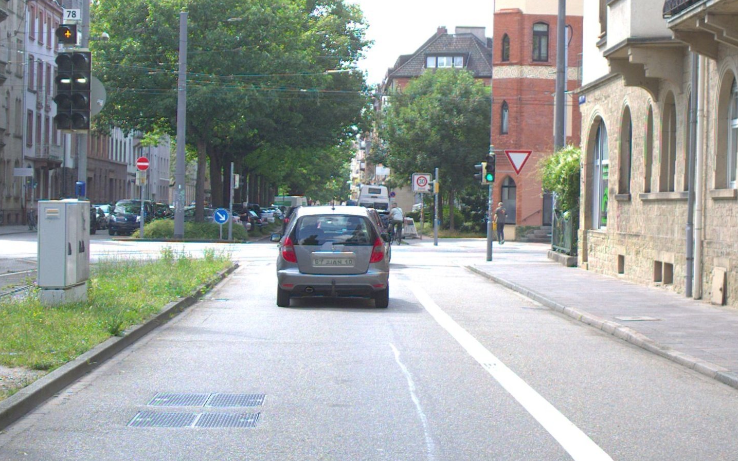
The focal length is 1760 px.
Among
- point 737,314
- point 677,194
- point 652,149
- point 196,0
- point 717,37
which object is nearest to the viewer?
point 737,314

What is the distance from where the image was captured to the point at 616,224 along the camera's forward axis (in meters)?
43.1

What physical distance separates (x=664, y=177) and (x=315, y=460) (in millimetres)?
25879

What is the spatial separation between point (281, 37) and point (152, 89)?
20.0ft

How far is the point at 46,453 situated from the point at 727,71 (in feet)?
67.9

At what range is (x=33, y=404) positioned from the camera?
12665 mm

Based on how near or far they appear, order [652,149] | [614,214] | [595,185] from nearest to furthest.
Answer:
[652,149]
[614,214]
[595,185]

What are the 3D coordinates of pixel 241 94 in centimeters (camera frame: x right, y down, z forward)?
(-550, -582, 7591)

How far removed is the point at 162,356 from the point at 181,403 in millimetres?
4260

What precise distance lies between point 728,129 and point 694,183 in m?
2.89

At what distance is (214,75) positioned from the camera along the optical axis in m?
76.8

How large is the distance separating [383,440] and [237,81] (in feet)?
224

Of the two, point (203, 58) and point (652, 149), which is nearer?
point (652, 149)

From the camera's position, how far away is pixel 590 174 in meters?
47.0

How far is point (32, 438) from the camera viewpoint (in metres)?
11.5

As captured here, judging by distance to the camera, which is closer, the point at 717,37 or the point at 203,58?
the point at 717,37

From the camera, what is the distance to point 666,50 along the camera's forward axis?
31928 mm

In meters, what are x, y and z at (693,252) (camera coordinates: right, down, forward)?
(5.86, 0.38, 31.95)

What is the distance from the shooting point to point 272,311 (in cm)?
2584

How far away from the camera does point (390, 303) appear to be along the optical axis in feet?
92.9

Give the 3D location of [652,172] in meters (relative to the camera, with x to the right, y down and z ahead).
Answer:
(5.87, -1.20, 36.66)

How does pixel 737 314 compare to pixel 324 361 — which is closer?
pixel 324 361

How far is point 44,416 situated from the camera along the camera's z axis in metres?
12.8
